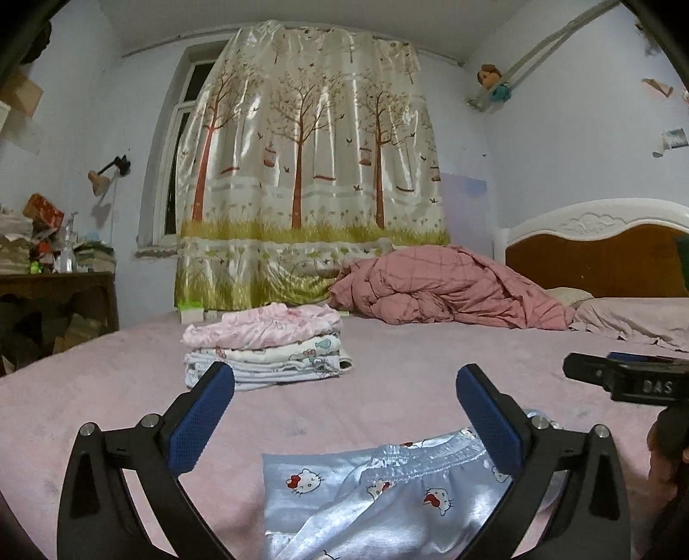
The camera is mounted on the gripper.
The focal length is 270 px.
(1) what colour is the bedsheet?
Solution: The bedsheet is pale pink.
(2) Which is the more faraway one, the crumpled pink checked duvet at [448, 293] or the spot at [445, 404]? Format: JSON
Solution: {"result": "crumpled pink checked duvet at [448, 293]"}
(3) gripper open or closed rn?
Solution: The gripper is open.
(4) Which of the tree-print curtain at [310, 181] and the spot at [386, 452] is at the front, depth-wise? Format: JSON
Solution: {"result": "spot at [386, 452]"}
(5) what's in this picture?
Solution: A wrist or hand-held gripper view over a bed with a folded stack of clothes, a light blue Hello Kitty garment and a rumpled duvet, with a curtained window behind and a cluttered desk to the left.
